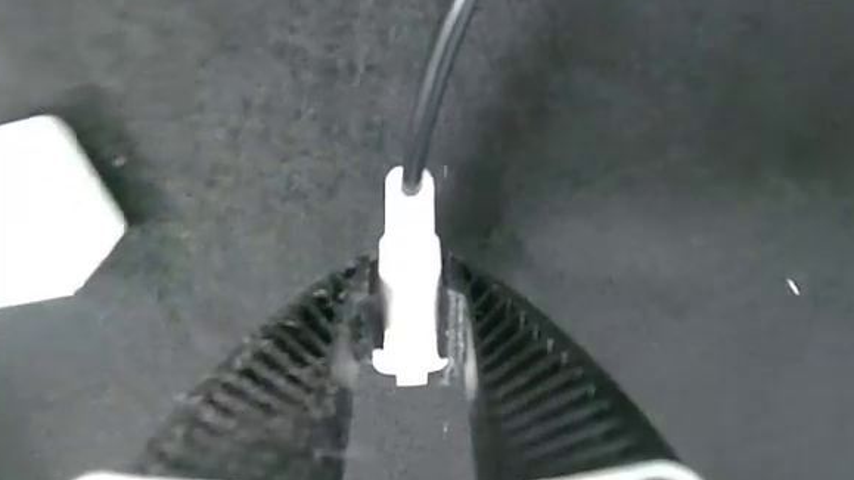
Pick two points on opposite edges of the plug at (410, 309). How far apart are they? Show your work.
Actual size ≈ 3.5 cm
Endpoints: (410, 195), (410, 386)
Size in the image = 386 − 195 = 191 px
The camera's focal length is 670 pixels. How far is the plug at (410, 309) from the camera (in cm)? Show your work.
Distance from the camera = focal length × actual size ÷ size in the image = 670 × 3.5 ÷ 191 = 12.3 cm
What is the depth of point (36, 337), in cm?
16.6
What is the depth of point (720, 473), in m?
0.179
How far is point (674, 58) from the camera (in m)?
0.119
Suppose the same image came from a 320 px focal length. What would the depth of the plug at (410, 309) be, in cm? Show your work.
Distance from the camera = focal length × actual size ÷ size in the image = 320 × 3.5 ÷ 191 = 5.9 cm
